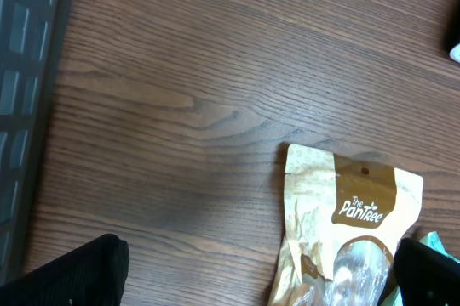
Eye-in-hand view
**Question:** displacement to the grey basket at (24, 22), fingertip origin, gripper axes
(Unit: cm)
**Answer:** left by 13.4 / up by 7.1 / forward by 10.5

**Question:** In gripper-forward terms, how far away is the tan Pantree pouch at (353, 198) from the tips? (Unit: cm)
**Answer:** 12.4

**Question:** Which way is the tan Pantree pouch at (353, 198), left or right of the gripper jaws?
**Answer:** right

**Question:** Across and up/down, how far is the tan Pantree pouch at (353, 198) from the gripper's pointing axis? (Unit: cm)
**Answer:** right by 8.2 / down by 6.6

